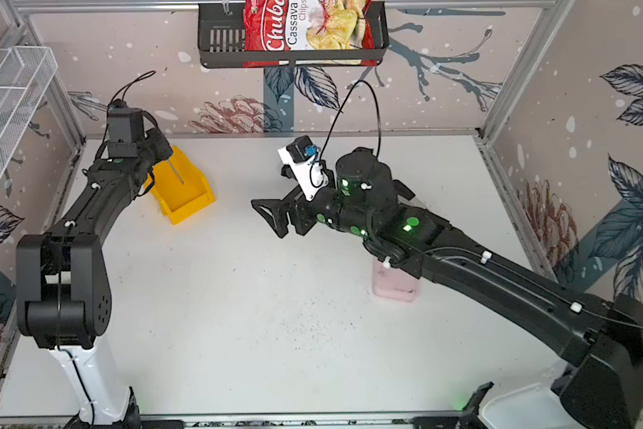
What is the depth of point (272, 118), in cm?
124.4
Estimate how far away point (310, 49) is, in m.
0.900
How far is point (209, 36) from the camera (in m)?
0.960
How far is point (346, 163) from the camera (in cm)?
57.9
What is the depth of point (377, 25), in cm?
94.1
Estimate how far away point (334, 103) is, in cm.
121.4
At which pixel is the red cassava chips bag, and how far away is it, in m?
(303, 15), 0.887 m
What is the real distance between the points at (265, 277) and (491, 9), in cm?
80.8
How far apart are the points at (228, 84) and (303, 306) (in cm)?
59.9
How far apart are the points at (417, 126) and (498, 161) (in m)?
0.246
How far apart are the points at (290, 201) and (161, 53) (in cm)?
62.2
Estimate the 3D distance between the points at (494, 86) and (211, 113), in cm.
78.0
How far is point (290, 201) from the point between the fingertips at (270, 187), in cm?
9.7
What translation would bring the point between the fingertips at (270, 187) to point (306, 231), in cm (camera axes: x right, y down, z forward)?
5.4, 6.5, -6.9
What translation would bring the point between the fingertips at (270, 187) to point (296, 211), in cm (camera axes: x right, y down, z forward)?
3.6, 3.1, -10.1
